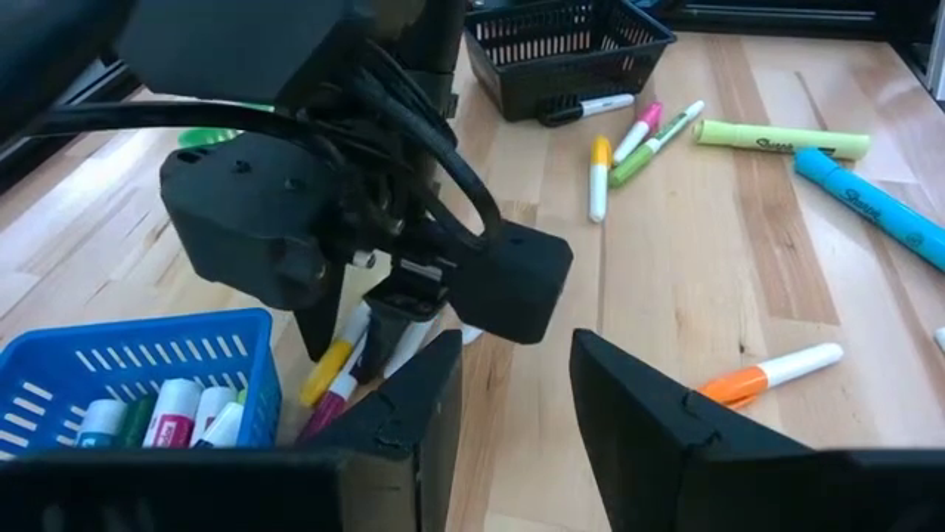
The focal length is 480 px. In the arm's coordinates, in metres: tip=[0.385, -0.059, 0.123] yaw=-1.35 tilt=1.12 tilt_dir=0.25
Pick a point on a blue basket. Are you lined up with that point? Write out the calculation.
Blue basket: at (70, 367)
Spot straight below the gripper: (519, 529)
Error right in the image ~ -0.201 m
Error up in the image ~ 0.055 m
Image right, in the arm's axes = (cos(yaw), sin(yaw)) = (cos(-1.35), sin(-1.35)) = (0.219, -0.976)
Image up, in the arm's axes = (-sin(yaw), cos(yaw)) = (0.976, 0.219)
Move = error right * image right + error up * image up = -0.201 * (0.219, -0.976) + 0.055 * (0.976, 0.219) = (0.010, 0.208) m
New position = tip + move = (0.385, -0.059) + (0.010, 0.208) = (0.395, 0.149) m
Length of the move = sqrt(0.010**2 + 0.208**2) = 0.208 m
Lined up (within 0.02 m)? 0.208 >= 0.02, so no
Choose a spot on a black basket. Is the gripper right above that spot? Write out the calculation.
Black basket: at (598, 65)
Spot straight below the gripper: (519, 529)
Error right in the image ~ 0.083 m
Error up in the image ~ 0.318 m
Image right, in the arm's axes = (cos(yaw), sin(yaw)) = (cos(-1.35), sin(-1.35)) = (0.219, -0.976)
Image up, in the arm's axes = (-sin(yaw), cos(yaw)) = (0.976, 0.219)
Move = error right * image right + error up * image up = 0.083 * (0.219, -0.976) + 0.318 * (0.976, 0.219) = (0.329, -0.011) m
New position = tip + move = (0.385, -0.059) + (0.329, -0.011) = (0.714, -0.070) m
Length of the move = sqrt(0.329**2 + (-0.011)**2) = 0.329 m
Lined up (within 0.02 m)? 0.329 >= 0.02, so no
